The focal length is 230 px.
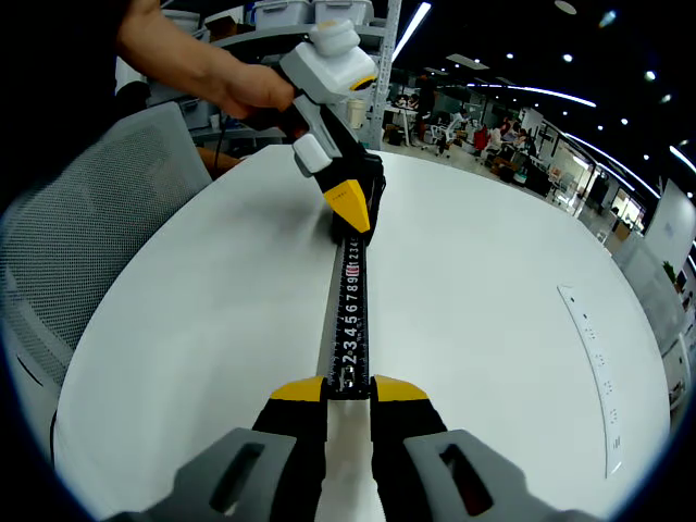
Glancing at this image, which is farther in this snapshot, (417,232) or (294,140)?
(417,232)

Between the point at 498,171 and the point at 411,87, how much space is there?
97.48 inches

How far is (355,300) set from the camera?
0.522ft

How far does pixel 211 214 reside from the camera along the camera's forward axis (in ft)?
0.872

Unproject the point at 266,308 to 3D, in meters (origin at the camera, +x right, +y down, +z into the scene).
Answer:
(-0.069, 0.032, 0.175)

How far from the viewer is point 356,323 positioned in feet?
0.475

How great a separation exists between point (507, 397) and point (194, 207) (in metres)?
0.439

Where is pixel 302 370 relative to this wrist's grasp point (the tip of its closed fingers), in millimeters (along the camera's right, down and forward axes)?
(-38, 7, 17)

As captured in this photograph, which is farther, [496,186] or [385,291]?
[496,186]

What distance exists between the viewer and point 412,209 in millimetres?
327

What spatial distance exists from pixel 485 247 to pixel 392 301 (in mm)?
183

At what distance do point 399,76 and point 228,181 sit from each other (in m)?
5.363

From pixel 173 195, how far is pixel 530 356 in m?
0.524

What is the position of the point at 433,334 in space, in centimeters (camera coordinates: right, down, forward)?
(6.6, 5.4, 17.5)

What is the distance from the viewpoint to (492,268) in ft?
0.818

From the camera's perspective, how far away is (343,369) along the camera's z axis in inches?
4.73

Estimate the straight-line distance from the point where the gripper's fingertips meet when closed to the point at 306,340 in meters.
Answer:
0.052

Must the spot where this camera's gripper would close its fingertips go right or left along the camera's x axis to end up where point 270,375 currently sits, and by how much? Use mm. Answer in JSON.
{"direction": "left", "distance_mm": 59}

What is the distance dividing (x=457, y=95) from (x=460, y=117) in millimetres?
1156

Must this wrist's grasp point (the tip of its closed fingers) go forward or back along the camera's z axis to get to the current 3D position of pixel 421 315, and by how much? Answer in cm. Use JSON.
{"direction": "forward", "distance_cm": 6.2}

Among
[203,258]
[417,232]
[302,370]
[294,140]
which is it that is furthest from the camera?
[417,232]

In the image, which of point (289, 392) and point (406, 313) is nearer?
point (289, 392)

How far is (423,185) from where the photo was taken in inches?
16.18

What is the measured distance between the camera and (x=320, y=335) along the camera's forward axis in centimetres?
16.4

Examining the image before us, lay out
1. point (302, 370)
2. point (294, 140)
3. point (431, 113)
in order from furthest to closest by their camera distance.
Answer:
point (431, 113), point (294, 140), point (302, 370)

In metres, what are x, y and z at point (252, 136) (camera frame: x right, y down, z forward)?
(-0.489, -0.650, 0.916)

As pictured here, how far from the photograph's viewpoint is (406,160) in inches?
20.81
